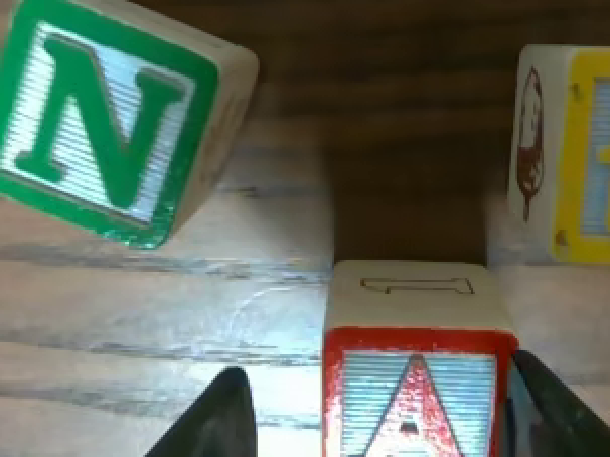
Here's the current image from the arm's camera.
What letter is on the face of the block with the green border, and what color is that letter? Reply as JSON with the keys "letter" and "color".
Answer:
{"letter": "N", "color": "green"}
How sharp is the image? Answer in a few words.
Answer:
Somewhat soft and slightly blurry
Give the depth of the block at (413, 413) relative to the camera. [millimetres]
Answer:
98 millimetres
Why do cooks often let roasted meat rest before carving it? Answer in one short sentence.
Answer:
Resting helps the meat keep more of its juices when it is cut.
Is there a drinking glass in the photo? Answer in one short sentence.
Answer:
No, there is no drinking glass in the photo.
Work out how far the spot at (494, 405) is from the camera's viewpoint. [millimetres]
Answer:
97 millimetres
